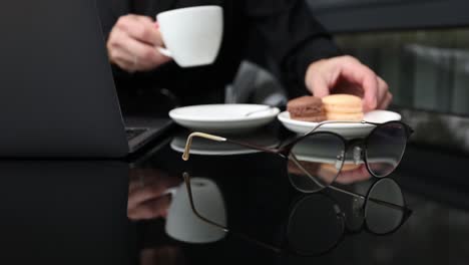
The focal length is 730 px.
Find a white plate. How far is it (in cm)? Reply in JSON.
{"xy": [341, 126], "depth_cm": 81.8}
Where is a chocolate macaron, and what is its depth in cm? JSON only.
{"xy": [307, 108], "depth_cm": 87.6}
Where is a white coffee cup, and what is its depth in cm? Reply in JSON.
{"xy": [191, 34], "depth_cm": 90.4}
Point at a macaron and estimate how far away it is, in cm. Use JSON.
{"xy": [343, 107], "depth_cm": 88.4}
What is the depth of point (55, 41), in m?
0.725
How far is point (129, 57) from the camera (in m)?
0.973
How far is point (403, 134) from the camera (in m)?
0.783
